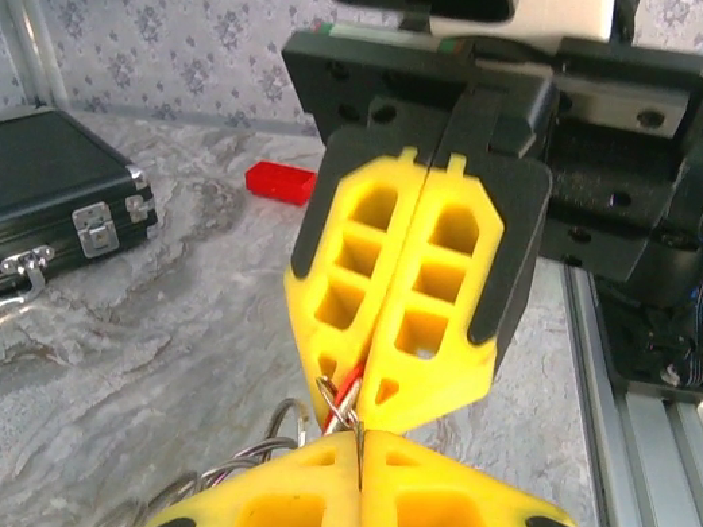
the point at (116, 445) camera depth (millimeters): 294
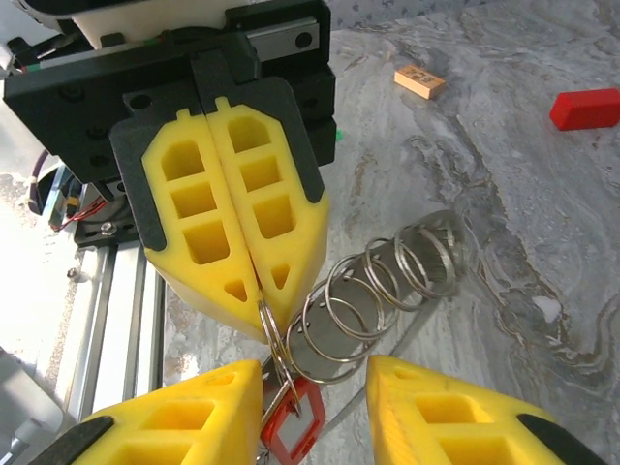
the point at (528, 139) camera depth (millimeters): 405
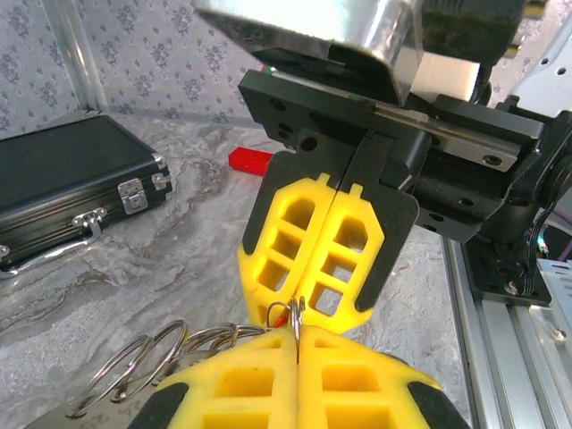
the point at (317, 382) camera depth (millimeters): 65
